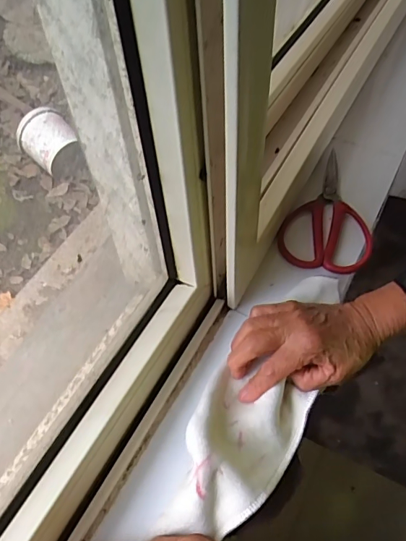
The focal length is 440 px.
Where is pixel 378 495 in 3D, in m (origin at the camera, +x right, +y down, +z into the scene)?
(0.241, 0.310, 0.597)

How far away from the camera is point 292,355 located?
14.56 inches

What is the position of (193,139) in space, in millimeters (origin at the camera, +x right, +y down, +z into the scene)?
(-6, -83, 285)

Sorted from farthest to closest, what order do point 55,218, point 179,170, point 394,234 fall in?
point 55,218 → point 394,234 → point 179,170

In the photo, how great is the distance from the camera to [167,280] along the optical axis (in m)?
0.399

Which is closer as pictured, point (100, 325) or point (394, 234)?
point (100, 325)

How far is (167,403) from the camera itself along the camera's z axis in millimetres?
394

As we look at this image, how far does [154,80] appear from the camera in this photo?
0.244 m

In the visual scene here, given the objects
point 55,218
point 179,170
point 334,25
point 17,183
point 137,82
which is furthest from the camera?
point 17,183

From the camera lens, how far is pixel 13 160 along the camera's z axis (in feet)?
7.758

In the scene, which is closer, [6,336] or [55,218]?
[6,336]

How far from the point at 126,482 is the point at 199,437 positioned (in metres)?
0.079

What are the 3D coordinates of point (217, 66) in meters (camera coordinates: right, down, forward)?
(0.008, -0.116, 0.257)

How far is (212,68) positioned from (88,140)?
0.360ft

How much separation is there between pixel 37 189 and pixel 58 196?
13.4cm

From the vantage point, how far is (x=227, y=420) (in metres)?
0.375

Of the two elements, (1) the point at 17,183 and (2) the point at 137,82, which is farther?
(1) the point at 17,183

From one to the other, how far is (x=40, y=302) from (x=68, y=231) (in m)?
0.445

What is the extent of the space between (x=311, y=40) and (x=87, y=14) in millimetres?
459

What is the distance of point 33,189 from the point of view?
7.264ft

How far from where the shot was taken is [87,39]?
0.251 meters

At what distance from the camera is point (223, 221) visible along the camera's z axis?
14.63 inches

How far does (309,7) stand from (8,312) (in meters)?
1.376
